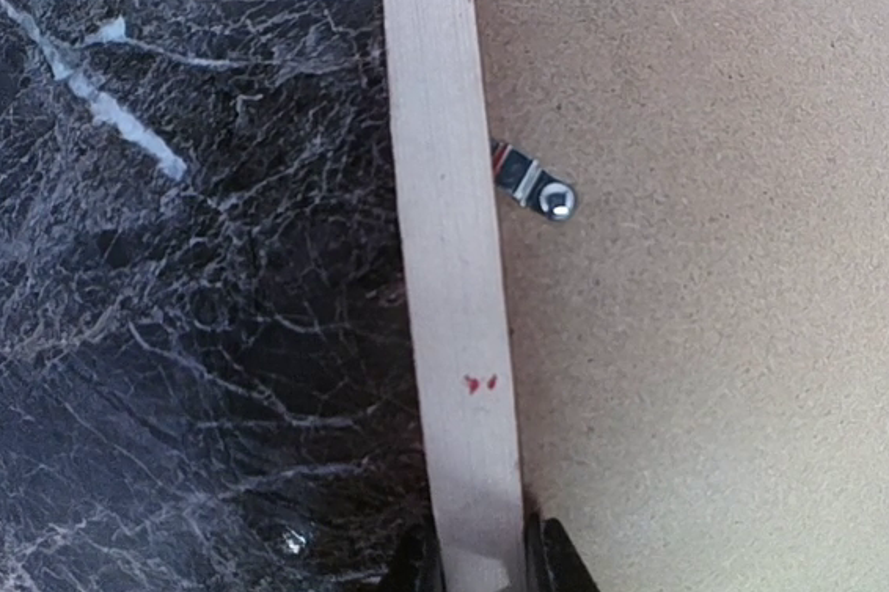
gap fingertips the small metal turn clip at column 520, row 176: 0.071 m.
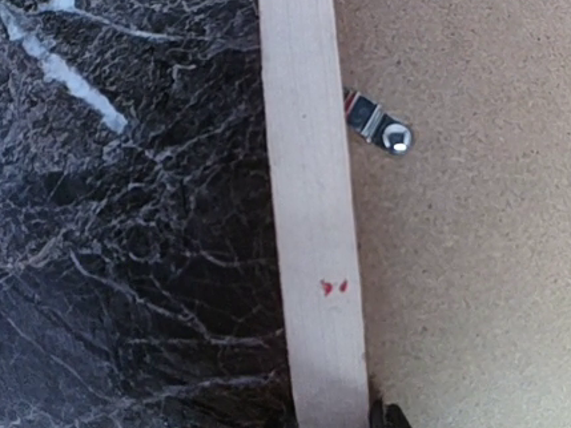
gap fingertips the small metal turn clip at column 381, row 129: 0.068 m.
